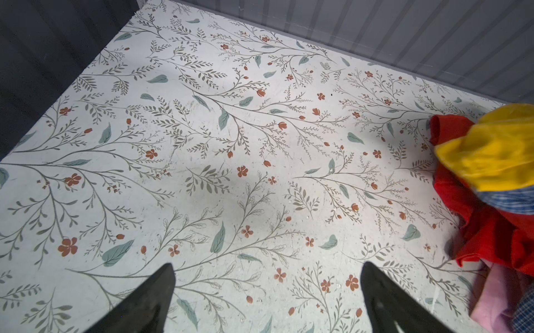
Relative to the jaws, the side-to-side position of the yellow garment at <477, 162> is 10.2 in right.
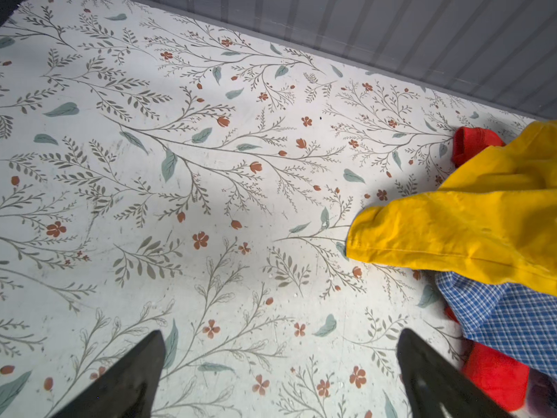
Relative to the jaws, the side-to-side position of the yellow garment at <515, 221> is 9.0 in right.
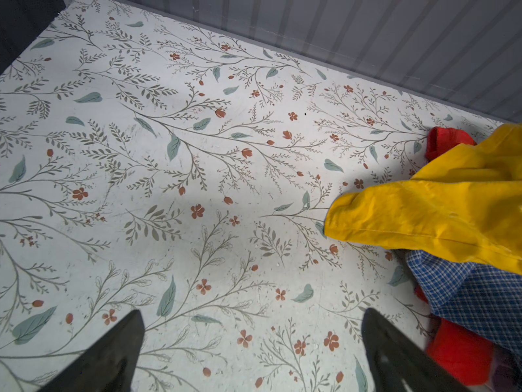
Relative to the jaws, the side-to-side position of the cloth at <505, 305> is 9.8 in right.
